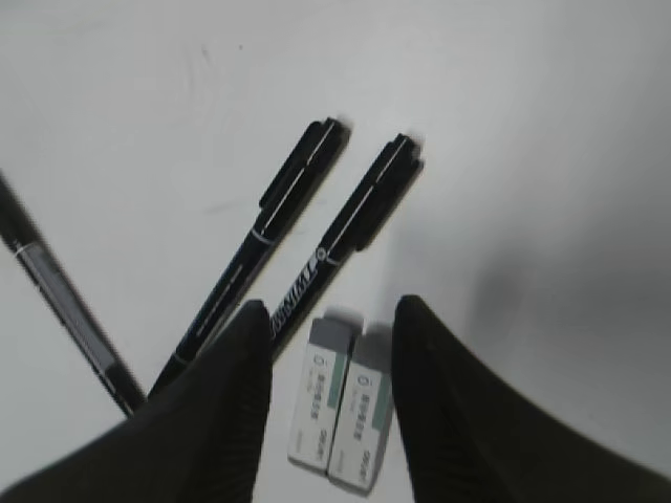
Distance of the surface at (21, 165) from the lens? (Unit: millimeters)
About 205 millimeters from the camera.

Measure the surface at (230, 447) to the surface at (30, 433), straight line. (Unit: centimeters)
Just about 19.4 centimeters.

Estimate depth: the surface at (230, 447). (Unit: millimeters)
I'd estimate 80 millimeters.

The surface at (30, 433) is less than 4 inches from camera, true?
nope

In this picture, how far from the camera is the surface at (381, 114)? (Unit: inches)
Its depth is about 6.3 inches.

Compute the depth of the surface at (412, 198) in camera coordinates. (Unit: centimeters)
That's 16.0 centimeters.

